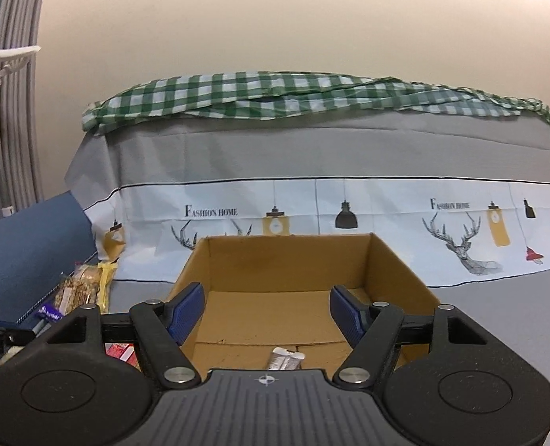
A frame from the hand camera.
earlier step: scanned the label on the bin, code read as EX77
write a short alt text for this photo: a black gripper reaches toward an open brown container with a small whitish item inside.
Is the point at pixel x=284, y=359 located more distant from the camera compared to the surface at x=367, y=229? No.
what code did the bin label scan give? the bin label scan gave EX77.
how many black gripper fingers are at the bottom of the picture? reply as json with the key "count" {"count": 2}
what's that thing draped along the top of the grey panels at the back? it's a green and white checkered cloth.
